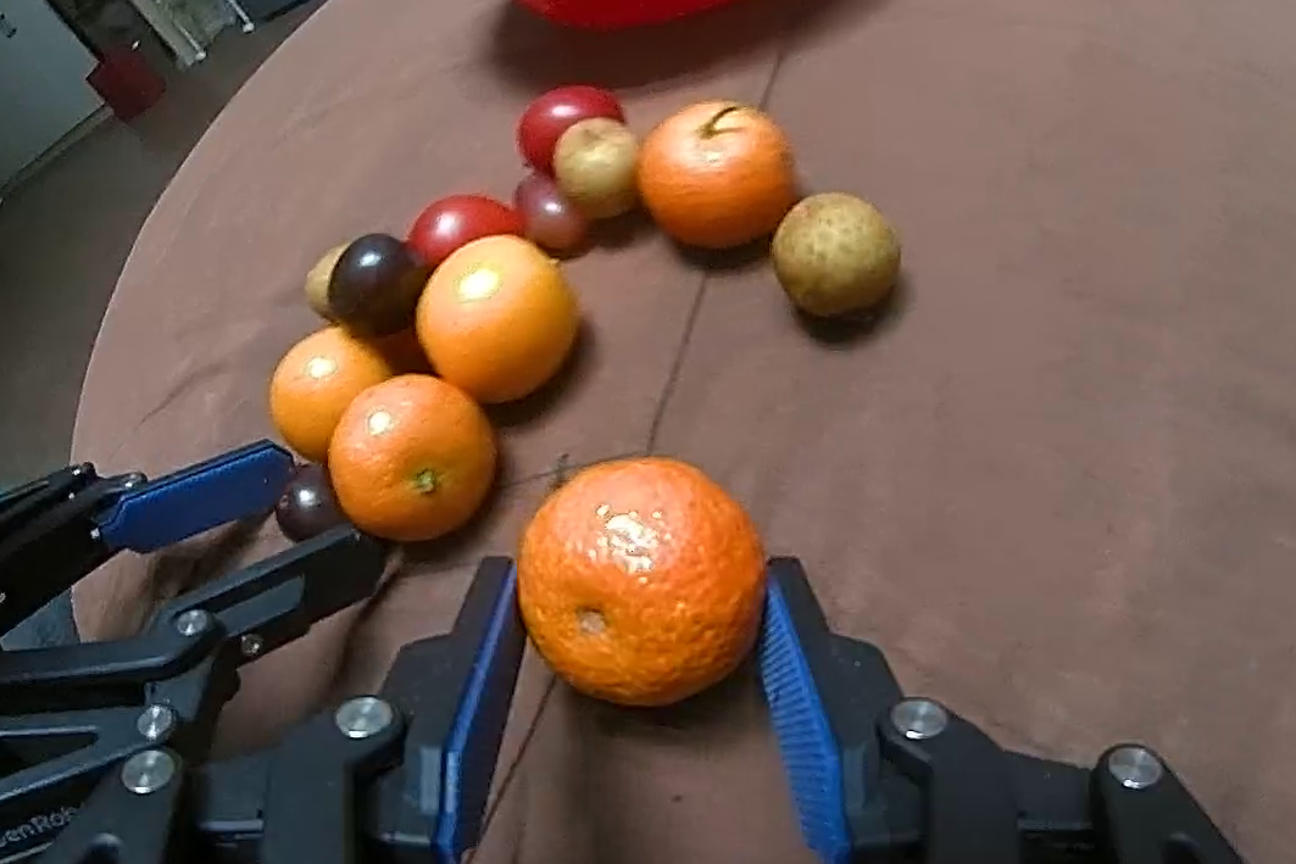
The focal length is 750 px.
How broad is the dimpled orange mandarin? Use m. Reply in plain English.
The physical width of the dimpled orange mandarin comes out to 0.037 m.
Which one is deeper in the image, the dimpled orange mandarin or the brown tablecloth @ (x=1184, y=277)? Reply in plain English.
Depth comparison of the brown tablecloth and the dimpled orange mandarin: the farther is the brown tablecloth.
